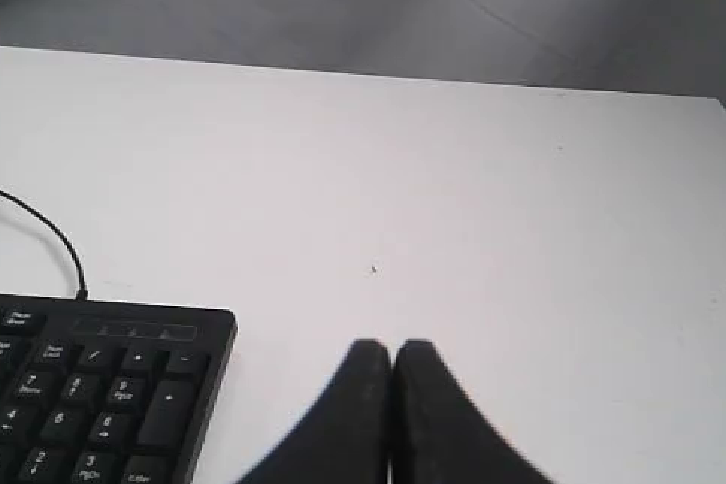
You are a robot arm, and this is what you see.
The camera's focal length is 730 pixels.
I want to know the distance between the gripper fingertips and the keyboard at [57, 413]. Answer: I'd put it at 23 cm.
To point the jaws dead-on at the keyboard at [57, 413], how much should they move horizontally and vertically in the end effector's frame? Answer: Shift 13 cm left and 10 cm down.
